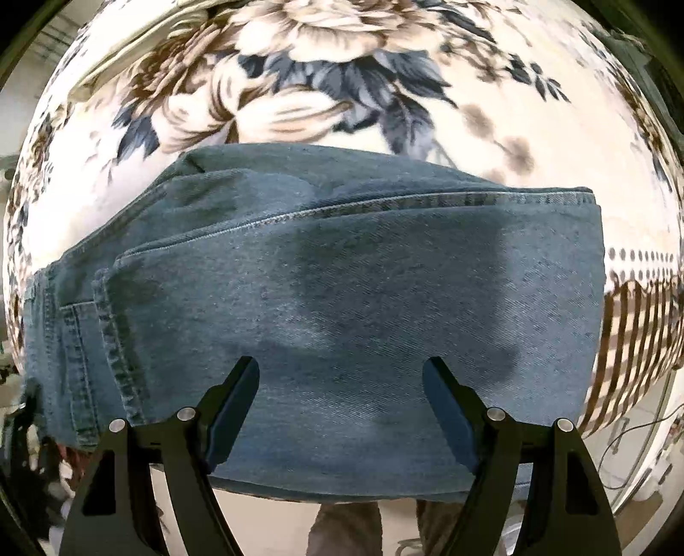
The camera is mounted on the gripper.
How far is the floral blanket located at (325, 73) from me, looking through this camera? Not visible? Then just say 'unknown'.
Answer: About 16.2 centimeters.
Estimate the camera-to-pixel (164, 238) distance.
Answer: About 15.4 centimeters.
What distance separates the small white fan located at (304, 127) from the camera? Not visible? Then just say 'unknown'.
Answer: unknown
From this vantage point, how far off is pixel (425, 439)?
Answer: About 15.0 centimeters.
